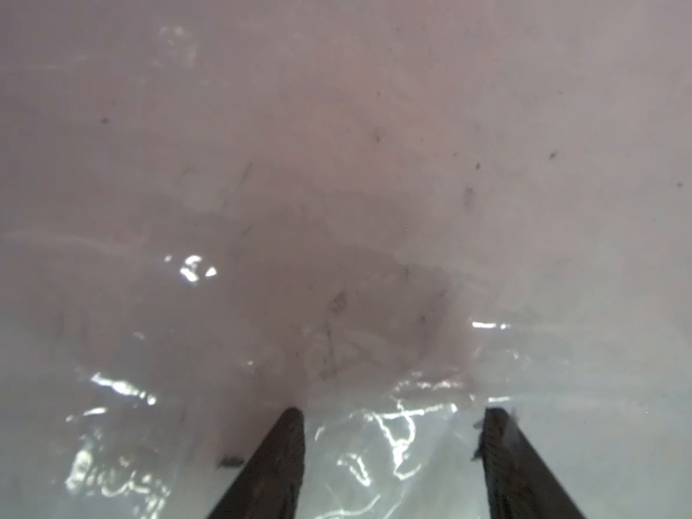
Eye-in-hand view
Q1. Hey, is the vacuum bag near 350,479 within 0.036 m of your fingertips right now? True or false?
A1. true

